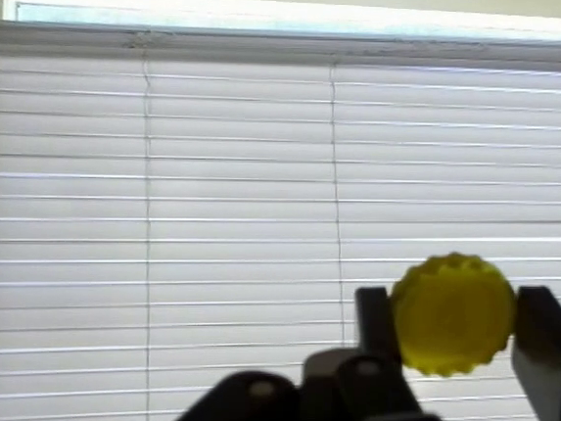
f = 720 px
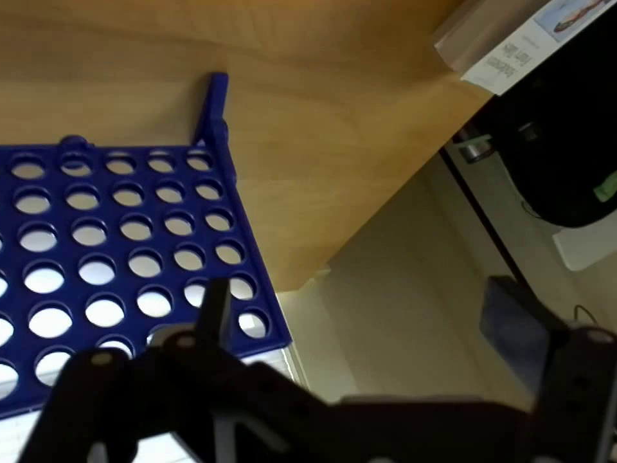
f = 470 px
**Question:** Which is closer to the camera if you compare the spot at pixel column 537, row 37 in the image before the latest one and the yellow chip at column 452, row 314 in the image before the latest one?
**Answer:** the yellow chip at column 452, row 314 in the image before the latest one

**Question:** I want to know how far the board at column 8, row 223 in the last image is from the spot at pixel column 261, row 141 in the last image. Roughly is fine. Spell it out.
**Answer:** thirty centimetres

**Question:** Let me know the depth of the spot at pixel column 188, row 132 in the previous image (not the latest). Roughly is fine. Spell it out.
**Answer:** seventy-four centimetres

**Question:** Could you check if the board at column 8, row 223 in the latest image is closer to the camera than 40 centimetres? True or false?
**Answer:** true

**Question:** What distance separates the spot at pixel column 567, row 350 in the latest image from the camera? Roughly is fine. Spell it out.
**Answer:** eleven centimetres

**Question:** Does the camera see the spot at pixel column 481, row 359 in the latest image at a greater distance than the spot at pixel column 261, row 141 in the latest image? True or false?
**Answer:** true

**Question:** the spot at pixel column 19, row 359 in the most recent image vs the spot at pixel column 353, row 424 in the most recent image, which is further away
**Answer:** the spot at pixel column 19, row 359 in the most recent image

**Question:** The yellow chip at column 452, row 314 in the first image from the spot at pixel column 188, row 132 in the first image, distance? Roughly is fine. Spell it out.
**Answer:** sixty-one centimetres

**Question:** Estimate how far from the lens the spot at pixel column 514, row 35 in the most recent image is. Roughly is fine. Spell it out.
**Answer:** fifty centimetres

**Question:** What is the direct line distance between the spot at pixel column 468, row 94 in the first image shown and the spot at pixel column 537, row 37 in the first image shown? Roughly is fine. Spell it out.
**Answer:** eleven centimetres

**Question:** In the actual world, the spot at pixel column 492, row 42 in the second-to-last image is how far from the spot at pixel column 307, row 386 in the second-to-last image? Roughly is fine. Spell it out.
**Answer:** seventy-three centimetres

